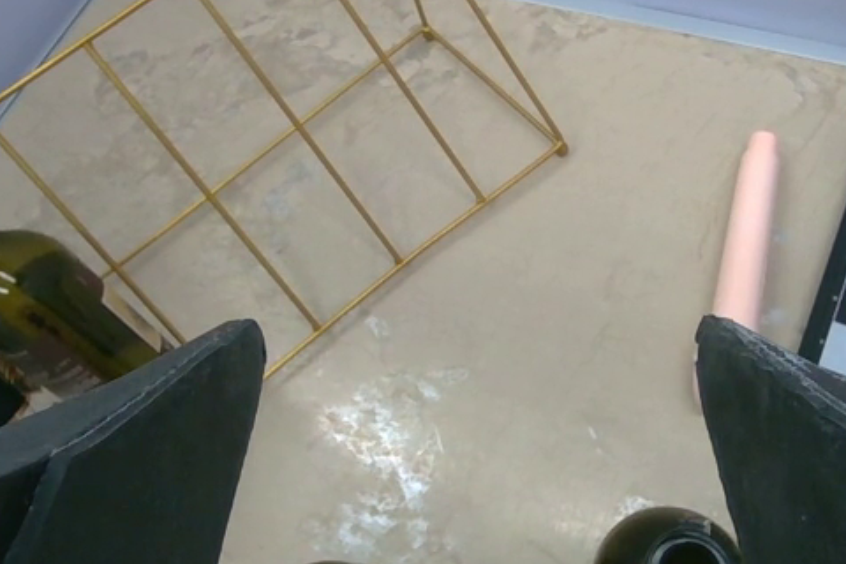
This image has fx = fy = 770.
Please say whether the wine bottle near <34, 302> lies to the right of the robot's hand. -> no
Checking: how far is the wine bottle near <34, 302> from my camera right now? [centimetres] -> Close to 46.1 cm.
